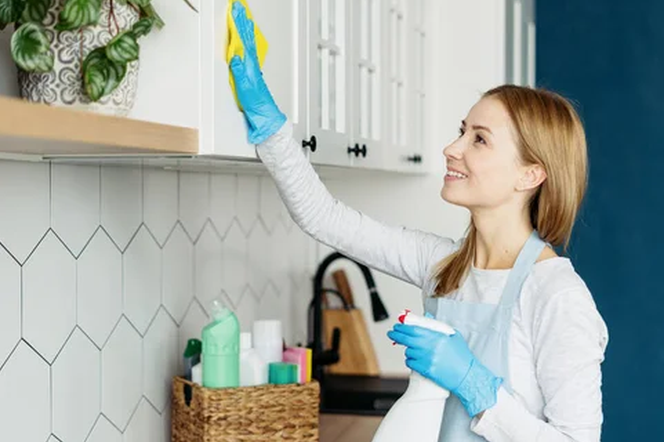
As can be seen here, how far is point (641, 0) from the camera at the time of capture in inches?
152

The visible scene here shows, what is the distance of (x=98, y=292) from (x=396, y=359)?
55.9 inches

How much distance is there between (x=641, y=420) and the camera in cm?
381

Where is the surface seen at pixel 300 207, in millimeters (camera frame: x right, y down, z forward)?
(-58, -24, 1963)

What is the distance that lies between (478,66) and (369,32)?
690 mm

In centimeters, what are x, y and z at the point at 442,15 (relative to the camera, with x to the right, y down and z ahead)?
(33, -61, 319)

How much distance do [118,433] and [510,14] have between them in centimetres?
196

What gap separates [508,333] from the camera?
178 centimetres

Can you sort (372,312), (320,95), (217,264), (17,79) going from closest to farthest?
(17,79) → (320,95) → (217,264) → (372,312)

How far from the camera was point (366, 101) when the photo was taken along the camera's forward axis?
2491mm

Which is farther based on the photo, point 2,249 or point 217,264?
point 217,264

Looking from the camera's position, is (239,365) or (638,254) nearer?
(239,365)

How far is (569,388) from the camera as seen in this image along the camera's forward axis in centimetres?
169

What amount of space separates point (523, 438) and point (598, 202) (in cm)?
234

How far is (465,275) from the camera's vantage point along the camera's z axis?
6.36ft

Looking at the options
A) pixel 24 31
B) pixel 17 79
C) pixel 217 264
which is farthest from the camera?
pixel 217 264

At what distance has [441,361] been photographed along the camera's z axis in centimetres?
169

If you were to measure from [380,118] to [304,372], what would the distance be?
669mm

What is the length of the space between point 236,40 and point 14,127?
0.63 m

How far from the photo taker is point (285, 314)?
10.2 feet

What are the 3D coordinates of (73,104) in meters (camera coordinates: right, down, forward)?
(-0.33, -0.15, 1.40)

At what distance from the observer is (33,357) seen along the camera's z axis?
1.81 meters
